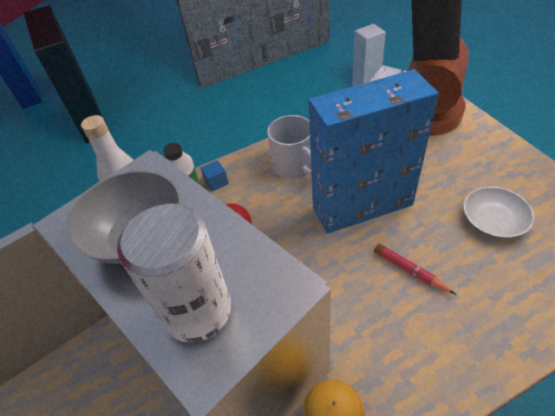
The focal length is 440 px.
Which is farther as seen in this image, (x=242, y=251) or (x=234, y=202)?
(x=234, y=202)

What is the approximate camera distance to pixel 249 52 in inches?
85.34

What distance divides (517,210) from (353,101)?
35.3cm

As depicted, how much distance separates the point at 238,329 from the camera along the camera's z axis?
15.75 inches

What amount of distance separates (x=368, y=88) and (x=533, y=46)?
2.044m

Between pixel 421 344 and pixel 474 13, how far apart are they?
93.94 inches

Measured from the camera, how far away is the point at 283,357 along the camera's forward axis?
0.420 m

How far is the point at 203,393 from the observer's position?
1.201ft

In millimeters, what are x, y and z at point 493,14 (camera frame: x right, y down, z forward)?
(1181, -1058, 2395)

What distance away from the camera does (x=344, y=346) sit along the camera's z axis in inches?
23.84

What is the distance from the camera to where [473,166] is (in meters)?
0.799

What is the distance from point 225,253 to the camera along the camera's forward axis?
45.6cm

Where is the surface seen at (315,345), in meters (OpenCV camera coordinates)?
(0.041, 0.149, 0.476)

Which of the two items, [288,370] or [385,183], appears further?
[385,183]

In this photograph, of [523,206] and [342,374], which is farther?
[523,206]

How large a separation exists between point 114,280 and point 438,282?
1.461ft

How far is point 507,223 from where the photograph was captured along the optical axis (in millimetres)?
708
